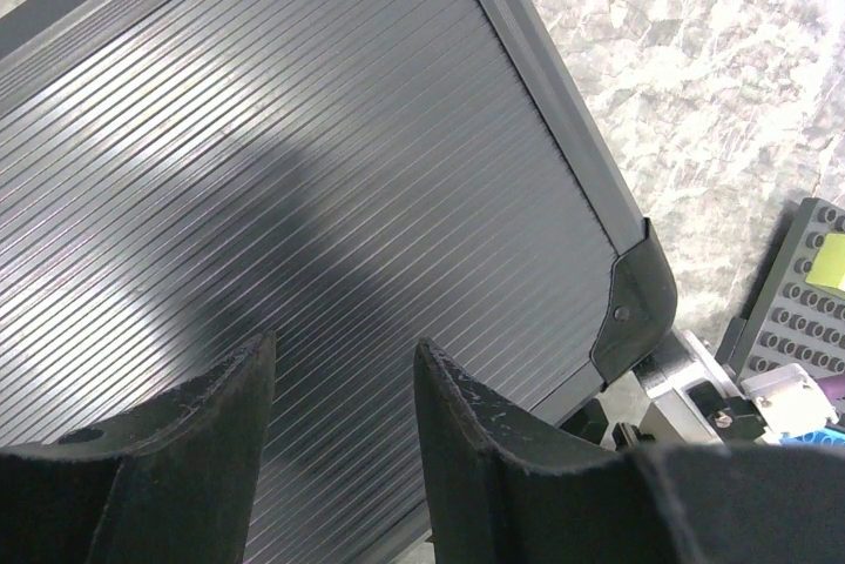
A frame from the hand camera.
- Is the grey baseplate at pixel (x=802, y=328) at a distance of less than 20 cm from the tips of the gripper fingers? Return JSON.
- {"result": false}
